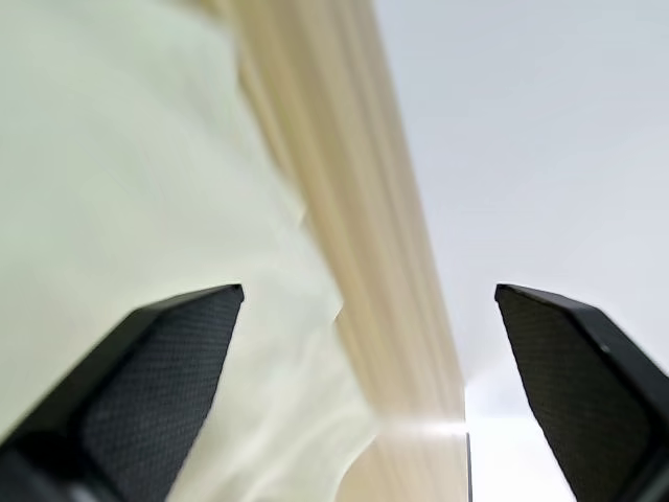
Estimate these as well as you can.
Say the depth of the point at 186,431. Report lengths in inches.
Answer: Maybe 2.9 in.
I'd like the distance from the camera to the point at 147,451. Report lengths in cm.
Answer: It's roughly 6.2 cm from the lens.
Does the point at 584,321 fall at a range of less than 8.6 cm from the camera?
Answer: Yep
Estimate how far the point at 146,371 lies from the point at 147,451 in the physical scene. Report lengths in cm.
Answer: Just about 1.6 cm.
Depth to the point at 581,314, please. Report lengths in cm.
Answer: It's 6.6 cm away.
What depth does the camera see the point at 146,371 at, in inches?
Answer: Close to 2.4 in.
